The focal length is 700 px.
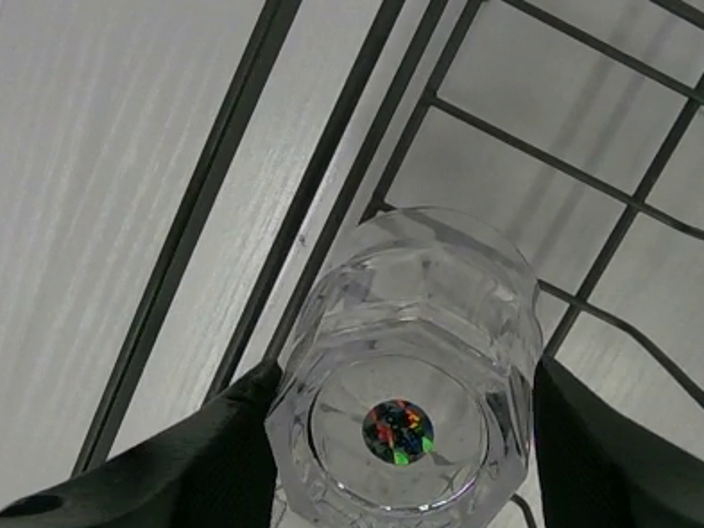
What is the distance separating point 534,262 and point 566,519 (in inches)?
4.36

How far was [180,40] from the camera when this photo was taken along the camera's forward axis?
0.207m

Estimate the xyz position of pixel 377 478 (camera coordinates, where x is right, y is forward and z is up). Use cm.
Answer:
(0.5, 12.7, -3.9)

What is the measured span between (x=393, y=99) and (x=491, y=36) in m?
0.032

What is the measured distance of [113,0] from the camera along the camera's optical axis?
20.8 centimetres

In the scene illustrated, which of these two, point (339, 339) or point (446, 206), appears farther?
point (446, 206)

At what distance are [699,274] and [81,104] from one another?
0.190 metres

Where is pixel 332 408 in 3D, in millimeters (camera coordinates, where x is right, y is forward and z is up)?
(-3, 126, -26)

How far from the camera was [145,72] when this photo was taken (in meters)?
0.211

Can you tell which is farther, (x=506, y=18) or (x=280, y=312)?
(x=280, y=312)

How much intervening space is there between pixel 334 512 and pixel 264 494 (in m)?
0.013

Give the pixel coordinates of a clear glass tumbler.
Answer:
(402, 426)

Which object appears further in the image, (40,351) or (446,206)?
(40,351)

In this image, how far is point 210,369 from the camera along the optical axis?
8.98 inches

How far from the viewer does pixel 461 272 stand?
0.450 feet

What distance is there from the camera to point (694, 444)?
0.693 feet

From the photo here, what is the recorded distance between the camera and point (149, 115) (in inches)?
8.40

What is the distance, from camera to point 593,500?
8.9 cm
